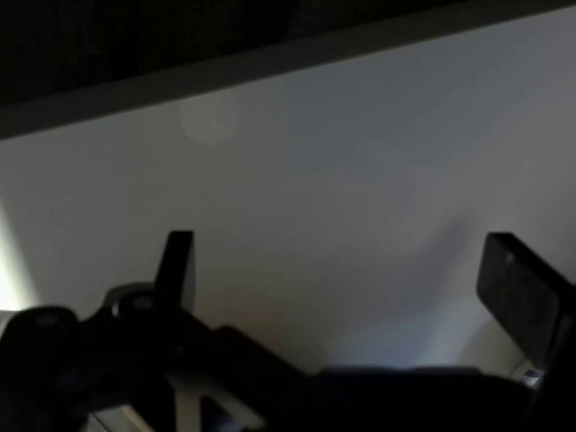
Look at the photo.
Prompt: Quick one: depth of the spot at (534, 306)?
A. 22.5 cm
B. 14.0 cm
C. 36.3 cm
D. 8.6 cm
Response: B

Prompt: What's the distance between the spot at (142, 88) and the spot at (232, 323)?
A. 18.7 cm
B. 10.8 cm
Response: A

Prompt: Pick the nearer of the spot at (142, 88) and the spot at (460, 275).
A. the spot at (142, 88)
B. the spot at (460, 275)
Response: A

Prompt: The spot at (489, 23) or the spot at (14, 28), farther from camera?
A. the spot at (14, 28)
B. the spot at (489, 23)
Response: A

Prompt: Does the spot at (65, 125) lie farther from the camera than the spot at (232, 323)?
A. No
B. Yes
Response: A

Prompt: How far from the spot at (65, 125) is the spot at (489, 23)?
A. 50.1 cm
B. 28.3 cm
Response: B

